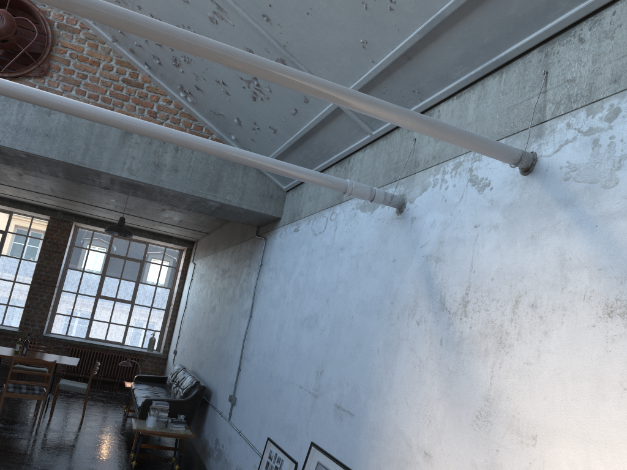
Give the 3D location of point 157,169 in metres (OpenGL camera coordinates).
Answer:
(-1.85, 0.78, -6.46)

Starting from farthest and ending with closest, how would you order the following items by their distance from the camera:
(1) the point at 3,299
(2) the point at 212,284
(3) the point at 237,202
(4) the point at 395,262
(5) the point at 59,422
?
1. (1) the point at 3,299
2. (2) the point at 212,284
3. (5) the point at 59,422
4. (3) the point at 237,202
5. (4) the point at 395,262

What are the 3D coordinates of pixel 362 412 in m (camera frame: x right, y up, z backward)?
(0.34, -1.23, -3.76)

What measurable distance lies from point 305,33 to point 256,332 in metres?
3.90

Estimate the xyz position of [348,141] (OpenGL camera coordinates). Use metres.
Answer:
(0.32, 0.87, -5.00)

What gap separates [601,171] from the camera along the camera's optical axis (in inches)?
91.0

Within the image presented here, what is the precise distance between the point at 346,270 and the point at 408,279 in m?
1.06

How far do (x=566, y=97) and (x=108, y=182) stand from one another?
5596mm

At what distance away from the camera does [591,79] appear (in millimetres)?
2490

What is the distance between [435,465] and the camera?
9.45 feet

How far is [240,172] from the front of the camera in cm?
681

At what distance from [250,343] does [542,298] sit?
194 inches

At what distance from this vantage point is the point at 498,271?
2778mm

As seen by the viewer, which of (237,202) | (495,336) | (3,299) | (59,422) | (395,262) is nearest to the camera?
(495,336)

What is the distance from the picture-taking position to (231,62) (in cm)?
223

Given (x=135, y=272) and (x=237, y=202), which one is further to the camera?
(x=135, y=272)

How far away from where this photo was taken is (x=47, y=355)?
916 centimetres

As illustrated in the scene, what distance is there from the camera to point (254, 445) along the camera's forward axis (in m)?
5.80

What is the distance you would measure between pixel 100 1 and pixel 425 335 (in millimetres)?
2423

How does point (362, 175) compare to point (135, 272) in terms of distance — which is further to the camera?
point (135, 272)

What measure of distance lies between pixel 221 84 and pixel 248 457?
398cm

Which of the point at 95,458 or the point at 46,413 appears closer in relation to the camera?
the point at 95,458

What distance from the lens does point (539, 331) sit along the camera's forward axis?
2423 millimetres
